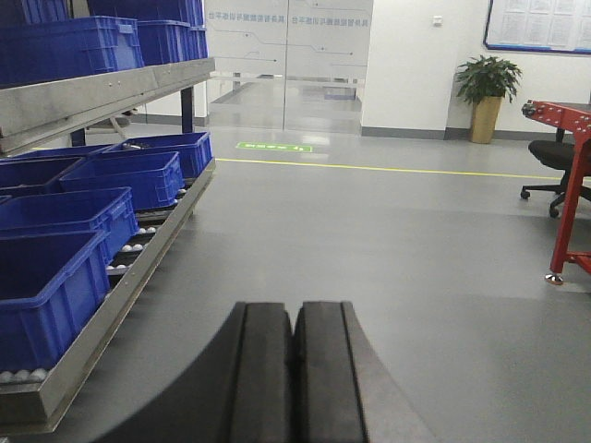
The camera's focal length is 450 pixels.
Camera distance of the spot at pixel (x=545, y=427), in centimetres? 129.6cm
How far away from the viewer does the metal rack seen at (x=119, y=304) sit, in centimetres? 120.3cm
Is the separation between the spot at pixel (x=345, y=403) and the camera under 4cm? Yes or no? no
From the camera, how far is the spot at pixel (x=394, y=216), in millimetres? 2836mm
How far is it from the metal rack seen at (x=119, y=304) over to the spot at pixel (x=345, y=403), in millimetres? 1230mm
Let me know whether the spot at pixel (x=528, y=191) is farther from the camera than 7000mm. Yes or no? no
